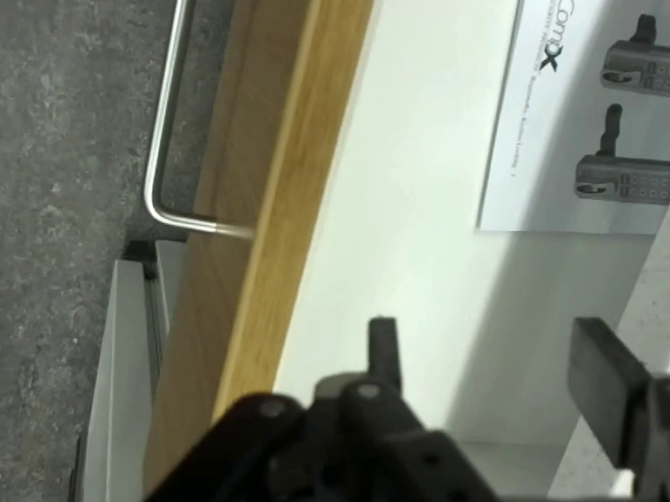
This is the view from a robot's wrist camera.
nearest pick (point (639, 148), point (84, 320)):
point (639, 148)
the printed paper near (572, 134) depth estimate:
35.4 cm
depth at point (29, 444):
111.0 cm
lens-to-point (55, 200) distance:
99.3 cm
point (576, 468) depth from viewpoint:
26.0 cm
